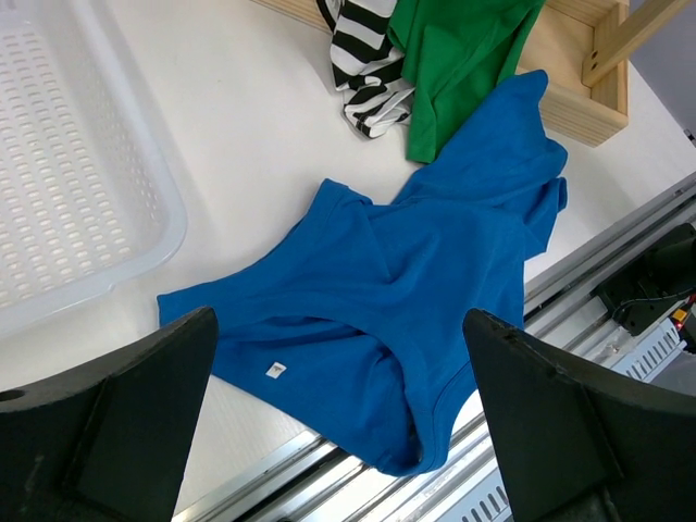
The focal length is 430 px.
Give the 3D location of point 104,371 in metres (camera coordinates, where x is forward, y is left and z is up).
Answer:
(0.088, 0.051, -0.022)

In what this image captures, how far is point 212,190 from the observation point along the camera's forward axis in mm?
408

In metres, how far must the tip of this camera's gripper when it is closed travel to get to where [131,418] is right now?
0.076

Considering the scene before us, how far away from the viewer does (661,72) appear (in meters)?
0.696

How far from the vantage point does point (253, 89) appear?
0.454 m

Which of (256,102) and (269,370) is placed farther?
(256,102)

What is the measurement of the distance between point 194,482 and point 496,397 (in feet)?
0.975

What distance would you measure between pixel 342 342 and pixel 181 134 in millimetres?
257

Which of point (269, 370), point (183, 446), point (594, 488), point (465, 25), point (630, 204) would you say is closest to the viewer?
point (594, 488)

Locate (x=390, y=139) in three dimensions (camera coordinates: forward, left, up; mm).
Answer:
(482, -47, 143)

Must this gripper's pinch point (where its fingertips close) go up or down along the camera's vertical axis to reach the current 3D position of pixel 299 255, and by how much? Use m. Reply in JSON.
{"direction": "up", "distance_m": 0.029}

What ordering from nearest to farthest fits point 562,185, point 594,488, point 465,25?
point 594,488
point 465,25
point 562,185

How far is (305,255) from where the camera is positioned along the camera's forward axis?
1.285 feet

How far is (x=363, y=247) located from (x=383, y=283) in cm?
3.8

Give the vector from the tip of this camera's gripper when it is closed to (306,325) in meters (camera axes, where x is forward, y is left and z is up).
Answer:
(0.227, 0.037, -0.034)

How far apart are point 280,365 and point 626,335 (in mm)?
401

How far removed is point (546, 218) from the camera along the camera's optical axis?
477mm

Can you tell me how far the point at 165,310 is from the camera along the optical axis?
1.114 feet

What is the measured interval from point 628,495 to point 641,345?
1.689 ft

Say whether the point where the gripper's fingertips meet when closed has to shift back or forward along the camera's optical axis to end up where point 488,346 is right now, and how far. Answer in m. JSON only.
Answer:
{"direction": "back", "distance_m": 0.021}

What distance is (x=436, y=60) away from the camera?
461mm

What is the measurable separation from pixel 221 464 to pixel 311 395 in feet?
0.294

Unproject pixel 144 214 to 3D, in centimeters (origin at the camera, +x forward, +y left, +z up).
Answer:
(35.6, 17.3, 4.2)

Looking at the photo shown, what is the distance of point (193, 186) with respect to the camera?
0.404 metres

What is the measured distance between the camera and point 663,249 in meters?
0.501

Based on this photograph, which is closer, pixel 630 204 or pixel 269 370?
pixel 269 370

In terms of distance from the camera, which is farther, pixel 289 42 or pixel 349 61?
pixel 289 42
